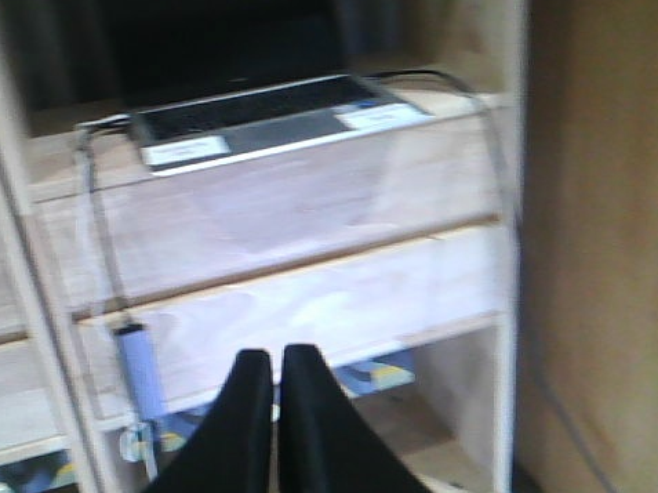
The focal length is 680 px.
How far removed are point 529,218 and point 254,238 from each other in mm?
486

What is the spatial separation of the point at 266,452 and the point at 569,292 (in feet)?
3.364

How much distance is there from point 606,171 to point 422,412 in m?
0.610

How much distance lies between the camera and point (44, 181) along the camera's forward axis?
697mm

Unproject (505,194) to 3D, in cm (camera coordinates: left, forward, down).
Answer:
(-22.4, 89.5, -6.7)

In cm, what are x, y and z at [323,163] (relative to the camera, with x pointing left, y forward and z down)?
(0.7, 78.5, -9.5)

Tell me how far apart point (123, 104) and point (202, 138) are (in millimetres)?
178

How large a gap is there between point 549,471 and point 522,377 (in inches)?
6.58

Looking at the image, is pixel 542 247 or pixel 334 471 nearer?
pixel 334 471

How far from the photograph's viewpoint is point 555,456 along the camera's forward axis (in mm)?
1212

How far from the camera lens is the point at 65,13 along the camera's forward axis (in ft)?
3.095

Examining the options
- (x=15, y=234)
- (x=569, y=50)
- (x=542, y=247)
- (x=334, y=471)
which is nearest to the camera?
(x=334, y=471)

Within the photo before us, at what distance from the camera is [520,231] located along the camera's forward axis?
1105mm

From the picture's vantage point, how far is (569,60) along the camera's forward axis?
0.910 metres

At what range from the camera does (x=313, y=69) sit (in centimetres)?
91.9

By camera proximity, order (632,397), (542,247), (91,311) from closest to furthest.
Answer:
(91,311), (632,397), (542,247)

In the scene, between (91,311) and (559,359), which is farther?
(559,359)

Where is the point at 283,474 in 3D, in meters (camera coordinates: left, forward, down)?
(0.007, 0.111, 0.036)

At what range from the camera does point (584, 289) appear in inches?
39.95

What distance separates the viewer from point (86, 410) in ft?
2.634

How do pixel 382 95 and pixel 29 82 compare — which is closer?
pixel 382 95

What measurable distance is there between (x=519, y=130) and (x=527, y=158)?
0.187m

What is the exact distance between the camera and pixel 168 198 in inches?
28.81
